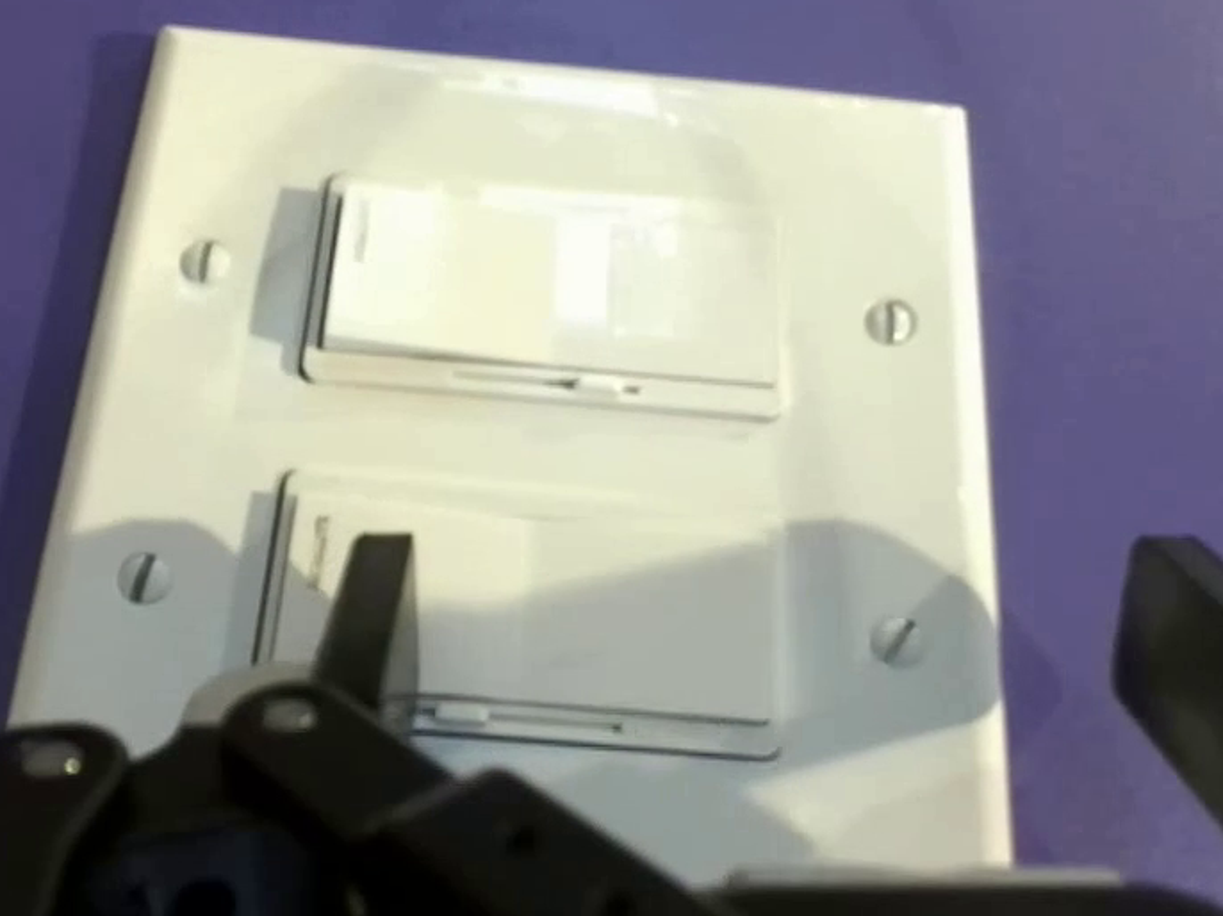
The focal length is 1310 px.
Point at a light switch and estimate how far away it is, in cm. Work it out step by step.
Location: (508, 291)
Edges: (316, 274), (778, 312)
Apparent span = sqrt((778 - 316)^2 + (312 - 274)^2) = 464 px
Real span ≈ 6.5 cm
Distance from the camera = focal length * real span / apparent span = 1310 * 6.5 / 464 = 18.4 cm
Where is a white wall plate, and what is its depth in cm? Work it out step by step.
Location: (642, 318)
Edges: (75, 418), (988, 510)
Apparent span = sqrt((988 - 75)^2 + (510 - 418)^2) = 918 px
Real span ≈ 12.3 cm
Distance from the camera = focal length * real span / apparent span = 1310 * 12.3 / 918 = 17.6 cm
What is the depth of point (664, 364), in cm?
18.0
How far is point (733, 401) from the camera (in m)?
0.179
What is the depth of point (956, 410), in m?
0.181
